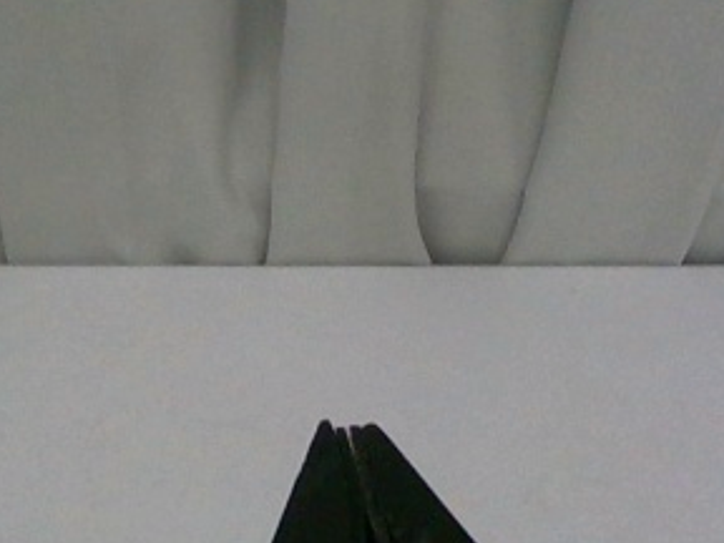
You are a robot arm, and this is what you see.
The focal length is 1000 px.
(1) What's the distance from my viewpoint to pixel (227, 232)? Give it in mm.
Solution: 535 millimeters
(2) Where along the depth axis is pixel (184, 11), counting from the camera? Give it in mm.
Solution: 439 millimeters
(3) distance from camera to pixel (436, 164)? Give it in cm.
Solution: 51.4 centimeters
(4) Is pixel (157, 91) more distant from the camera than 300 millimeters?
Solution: yes
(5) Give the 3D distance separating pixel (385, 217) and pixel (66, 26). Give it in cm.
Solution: 19.1 centimeters
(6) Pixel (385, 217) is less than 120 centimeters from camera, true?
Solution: yes
